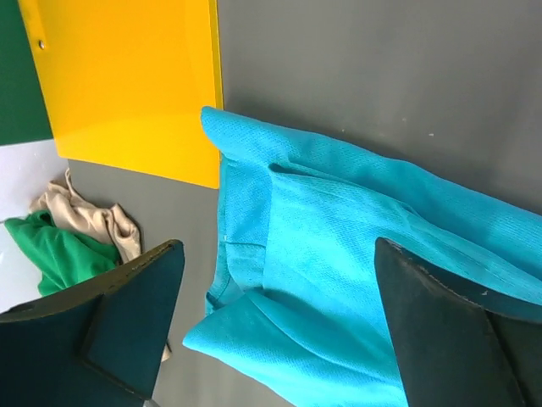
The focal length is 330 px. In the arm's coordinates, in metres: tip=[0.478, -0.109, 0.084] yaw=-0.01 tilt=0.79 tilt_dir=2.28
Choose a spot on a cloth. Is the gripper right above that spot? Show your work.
Cloth: pixel (307, 199)
Spot straight below the gripper: (321, 218)
Error right in the image ≈ -0.008 m
Error up in the image ≈ 0.011 m
Image right, in the arm's axes = (cos(yaw), sin(yaw)) = (cos(-0.01), sin(-0.01)) = (1.000, -0.010)
Image up, in the arm's axes = (-sin(yaw), cos(yaw)) = (0.010, 1.000)
Move = error right · image right + error up · image up = -0.008 · (1.000, -0.010) + 0.011 · (0.010, 1.000) = (-0.008, 0.011) m
Goal = tip + move = (0.478, -0.109) + (-0.008, 0.011) = (0.470, -0.098) m
Distance to move = √((-0.008)² + 0.011²) = 0.014 m
Lined up (within 0.02 m)? 0.014 < 0.02, so yes
